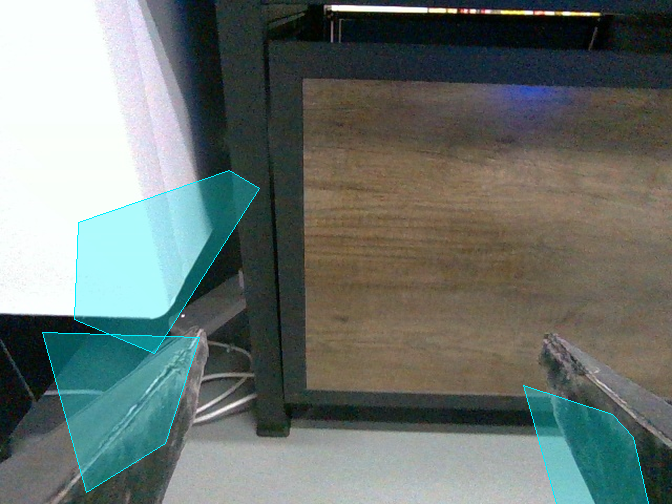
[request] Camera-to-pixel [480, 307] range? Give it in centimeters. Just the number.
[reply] 47.0
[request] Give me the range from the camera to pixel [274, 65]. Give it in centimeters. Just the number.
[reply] 33.8
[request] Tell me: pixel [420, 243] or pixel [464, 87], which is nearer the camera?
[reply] pixel [464, 87]
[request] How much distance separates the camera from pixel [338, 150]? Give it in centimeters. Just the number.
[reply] 37.2
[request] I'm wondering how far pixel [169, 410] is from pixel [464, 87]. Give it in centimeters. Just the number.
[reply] 33.9
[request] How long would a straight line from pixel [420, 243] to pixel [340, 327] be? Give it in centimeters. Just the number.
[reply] 14.4
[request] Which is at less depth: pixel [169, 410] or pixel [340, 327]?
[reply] pixel [169, 410]
